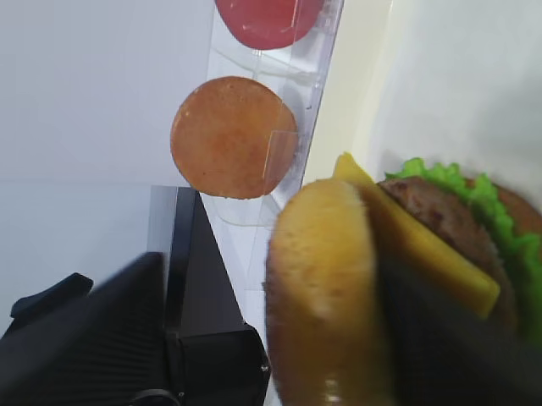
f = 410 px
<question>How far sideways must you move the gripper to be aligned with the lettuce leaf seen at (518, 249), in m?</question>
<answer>Right: 0.072 m</answer>
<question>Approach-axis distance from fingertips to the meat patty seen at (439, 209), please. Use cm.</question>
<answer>1.4 cm</answer>
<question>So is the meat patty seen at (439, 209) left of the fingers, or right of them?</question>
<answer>Right</answer>
